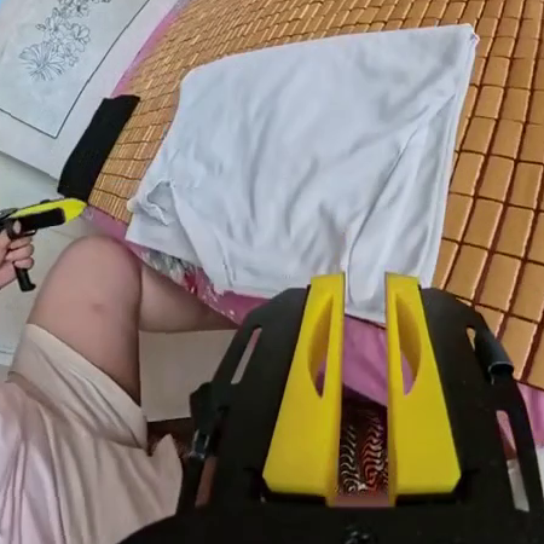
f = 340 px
* **farthest of pixel (x=377, y=304) and pixel (x=145, y=277):** Pixel (x=145, y=277).
* **camera range to pixel (x=470, y=65):** 26.5 cm.
* **pixel (x=375, y=362) camera depth:** 25.1 cm.
* **measured depth of pixel (x=415, y=218):** 25.8 cm.
* **pixel (x=470, y=65) / pixel (x=415, y=218) distance:** 18.3 cm.
* **viewer distance to pixel (x=99, y=527):** 26.1 cm.
* **estimated depth of pixel (x=429, y=255):** 24.4 cm.
* **3D dist pixel (x=377, y=304) to pixel (x=99, y=527):** 34.0 cm.
